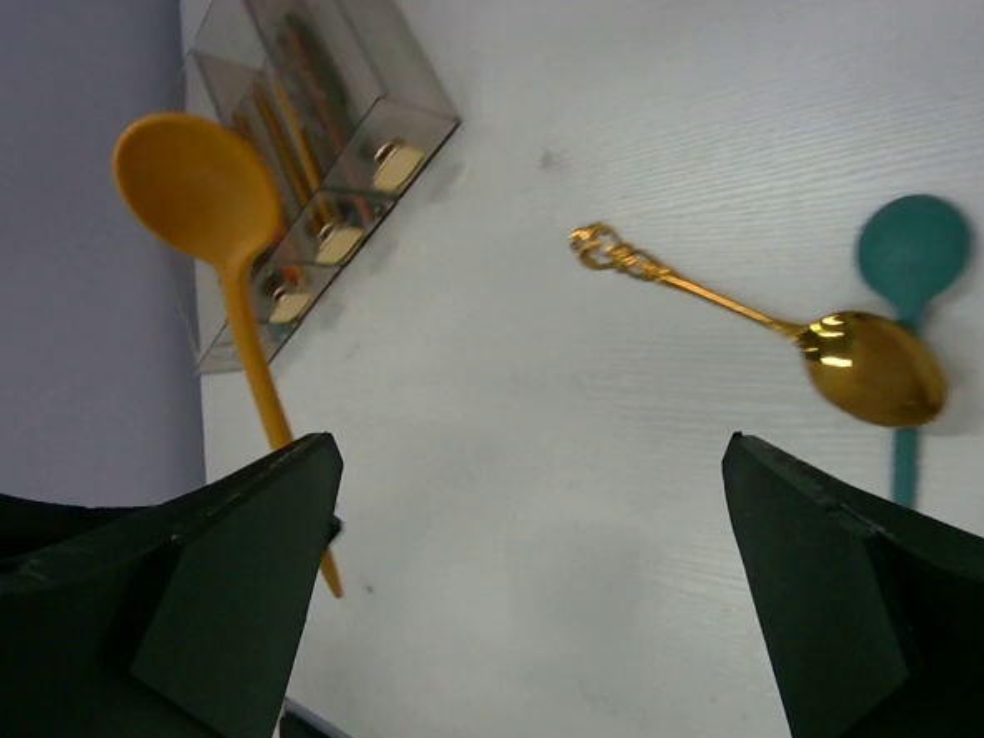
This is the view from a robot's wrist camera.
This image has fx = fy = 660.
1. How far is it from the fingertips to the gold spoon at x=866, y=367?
About 17.2 centimeters straight-line.
